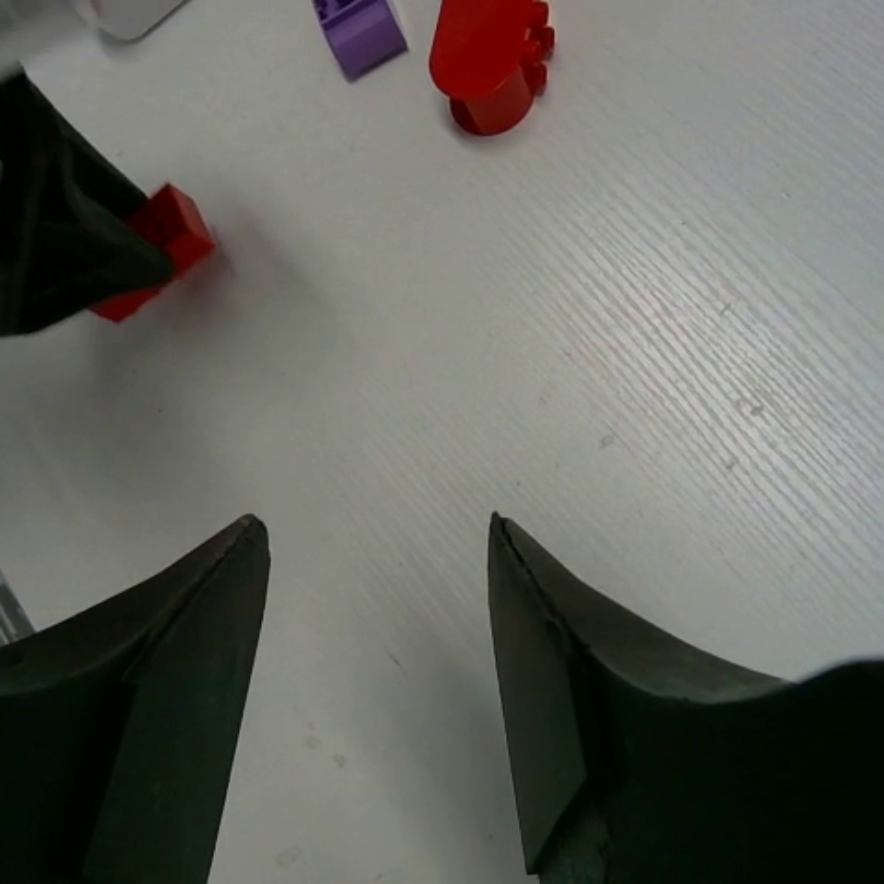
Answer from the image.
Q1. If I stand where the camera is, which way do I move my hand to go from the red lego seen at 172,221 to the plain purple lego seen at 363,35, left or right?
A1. Right.

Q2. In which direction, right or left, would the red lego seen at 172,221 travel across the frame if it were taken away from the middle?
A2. Left.

